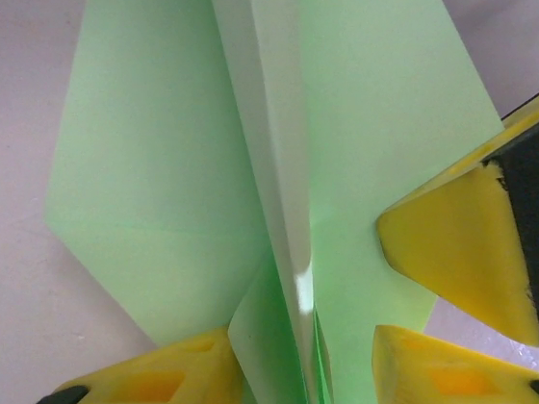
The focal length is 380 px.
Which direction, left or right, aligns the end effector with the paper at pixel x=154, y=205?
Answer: Left
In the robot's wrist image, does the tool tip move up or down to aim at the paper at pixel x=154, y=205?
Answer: Up
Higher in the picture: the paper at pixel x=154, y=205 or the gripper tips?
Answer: The paper at pixel x=154, y=205
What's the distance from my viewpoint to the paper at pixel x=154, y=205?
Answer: 9.4 centimetres
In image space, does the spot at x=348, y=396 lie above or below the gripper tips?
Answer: Below
